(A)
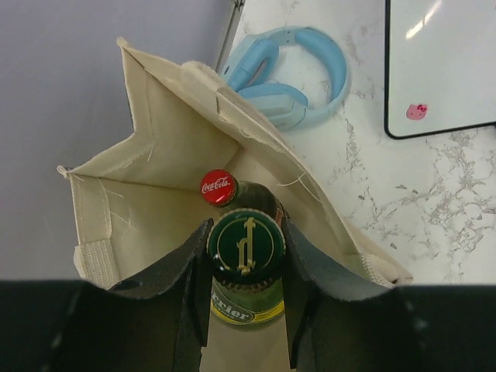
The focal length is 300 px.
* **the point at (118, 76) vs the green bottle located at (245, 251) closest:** green bottle located at (245, 251)
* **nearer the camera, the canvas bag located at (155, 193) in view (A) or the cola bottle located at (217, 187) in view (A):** cola bottle
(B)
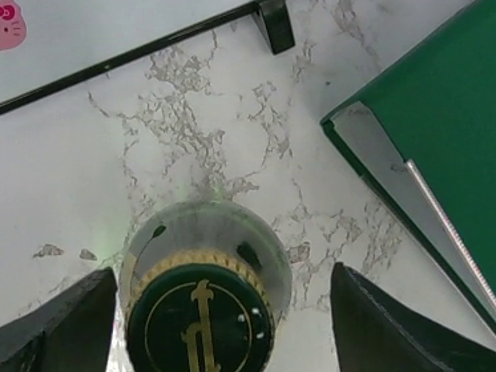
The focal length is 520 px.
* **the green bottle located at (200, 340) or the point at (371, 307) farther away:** point at (371, 307)
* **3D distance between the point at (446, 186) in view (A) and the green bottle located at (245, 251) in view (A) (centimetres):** 45.6
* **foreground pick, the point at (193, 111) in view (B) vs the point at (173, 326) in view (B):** point at (173, 326) in view (B)
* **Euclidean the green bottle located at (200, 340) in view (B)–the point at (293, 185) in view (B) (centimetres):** 19.9
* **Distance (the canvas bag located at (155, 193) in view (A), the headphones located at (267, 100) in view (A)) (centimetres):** 21.6
